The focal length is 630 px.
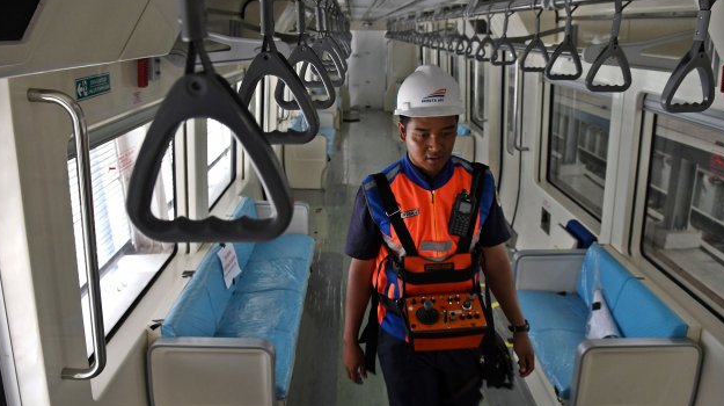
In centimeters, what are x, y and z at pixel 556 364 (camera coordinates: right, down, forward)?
(119, 99, 388)

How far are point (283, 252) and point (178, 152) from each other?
1360 mm

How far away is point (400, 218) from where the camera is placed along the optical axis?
261 centimetres

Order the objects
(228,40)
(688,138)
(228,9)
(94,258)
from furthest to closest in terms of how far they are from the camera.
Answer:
(228,9)
(688,138)
(228,40)
(94,258)

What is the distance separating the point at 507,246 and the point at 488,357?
4.81 meters

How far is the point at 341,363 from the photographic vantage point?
4817 millimetres

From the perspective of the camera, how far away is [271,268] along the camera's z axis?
5.30m

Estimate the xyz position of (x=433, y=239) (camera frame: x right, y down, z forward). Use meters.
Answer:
(0.30, 0.15, 2.63)

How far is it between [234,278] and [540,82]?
355 cm

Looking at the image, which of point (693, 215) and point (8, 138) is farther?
point (693, 215)

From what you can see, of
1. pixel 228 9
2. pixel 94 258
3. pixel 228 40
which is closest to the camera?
pixel 94 258

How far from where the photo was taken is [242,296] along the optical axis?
482cm

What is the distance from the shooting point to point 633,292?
3927 mm

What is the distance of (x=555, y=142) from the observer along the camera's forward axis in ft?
20.7

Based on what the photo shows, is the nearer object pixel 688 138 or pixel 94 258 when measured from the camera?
pixel 94 258

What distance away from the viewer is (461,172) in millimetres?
2724

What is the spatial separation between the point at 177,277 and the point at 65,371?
6.58ft

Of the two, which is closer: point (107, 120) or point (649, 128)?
point (107, 120)

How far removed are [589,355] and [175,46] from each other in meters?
2.79

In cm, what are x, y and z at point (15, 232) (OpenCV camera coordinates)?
(-115, 10, 212)

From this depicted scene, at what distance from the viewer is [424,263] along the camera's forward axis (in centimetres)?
262

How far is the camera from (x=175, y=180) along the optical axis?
15.8ft

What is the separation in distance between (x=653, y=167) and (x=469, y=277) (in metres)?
2.16
